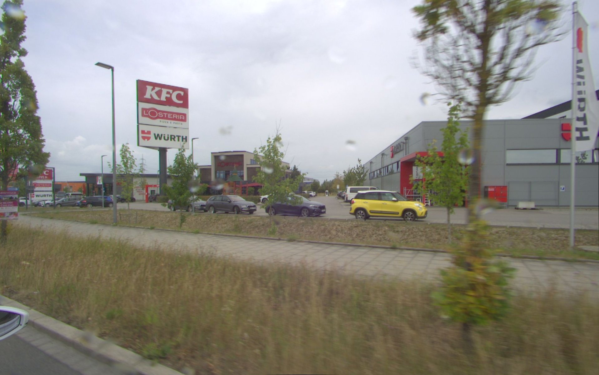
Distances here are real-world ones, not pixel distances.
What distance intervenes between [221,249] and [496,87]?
6793 mm

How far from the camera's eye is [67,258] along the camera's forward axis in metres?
7.28

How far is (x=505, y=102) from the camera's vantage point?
263 cm

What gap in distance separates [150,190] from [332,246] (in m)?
73.9

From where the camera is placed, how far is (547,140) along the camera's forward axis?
23540 mm

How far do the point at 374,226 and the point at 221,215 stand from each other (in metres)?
12.5

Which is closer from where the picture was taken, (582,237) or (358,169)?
(582,237)

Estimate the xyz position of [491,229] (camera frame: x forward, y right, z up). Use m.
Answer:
(2.67, 1.67, -0.30)

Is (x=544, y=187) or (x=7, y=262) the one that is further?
(x=544, y=187)

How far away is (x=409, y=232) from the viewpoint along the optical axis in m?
14.5

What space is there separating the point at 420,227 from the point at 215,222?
13.6m

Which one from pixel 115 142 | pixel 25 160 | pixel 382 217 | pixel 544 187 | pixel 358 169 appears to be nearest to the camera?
pixel 25 160

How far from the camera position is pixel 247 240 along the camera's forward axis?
9034 mm

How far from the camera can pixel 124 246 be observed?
772cm

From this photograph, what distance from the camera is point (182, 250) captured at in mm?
7784

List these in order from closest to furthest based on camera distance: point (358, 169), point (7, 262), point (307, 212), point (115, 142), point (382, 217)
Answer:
point (7, 262) → point (115, 142) → point (382, 217) → point (307, 212) → point (358, 169)

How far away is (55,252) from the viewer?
6.93 m

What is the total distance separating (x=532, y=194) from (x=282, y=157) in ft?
67.5

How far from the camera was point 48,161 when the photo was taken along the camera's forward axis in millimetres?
9992

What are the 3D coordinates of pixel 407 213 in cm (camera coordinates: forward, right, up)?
(1626, 572, -103)

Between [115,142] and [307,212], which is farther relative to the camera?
[307,212]

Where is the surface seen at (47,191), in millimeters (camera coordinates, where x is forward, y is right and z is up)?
(33045, -27252, 225)

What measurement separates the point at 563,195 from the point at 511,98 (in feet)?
91.4
